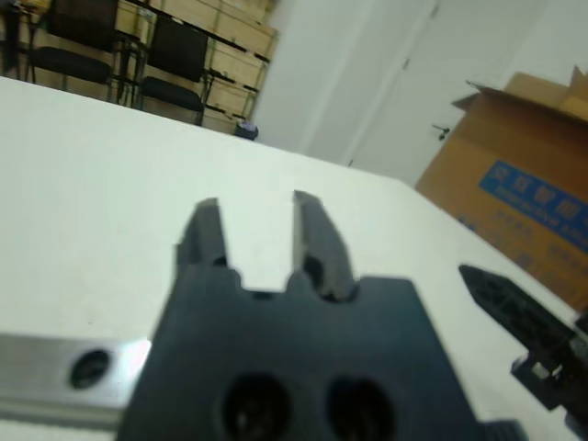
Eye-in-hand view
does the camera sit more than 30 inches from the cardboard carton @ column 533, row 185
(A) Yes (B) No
A
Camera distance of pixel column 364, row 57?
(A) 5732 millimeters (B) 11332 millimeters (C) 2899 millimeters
C
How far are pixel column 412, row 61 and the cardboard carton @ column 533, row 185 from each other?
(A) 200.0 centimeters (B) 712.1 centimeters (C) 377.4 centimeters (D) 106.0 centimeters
A
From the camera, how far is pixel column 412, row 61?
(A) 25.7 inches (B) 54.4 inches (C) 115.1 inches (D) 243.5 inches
C
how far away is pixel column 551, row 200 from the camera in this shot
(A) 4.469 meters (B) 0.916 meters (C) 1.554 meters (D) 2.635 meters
C
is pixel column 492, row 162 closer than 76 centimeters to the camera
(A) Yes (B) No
B
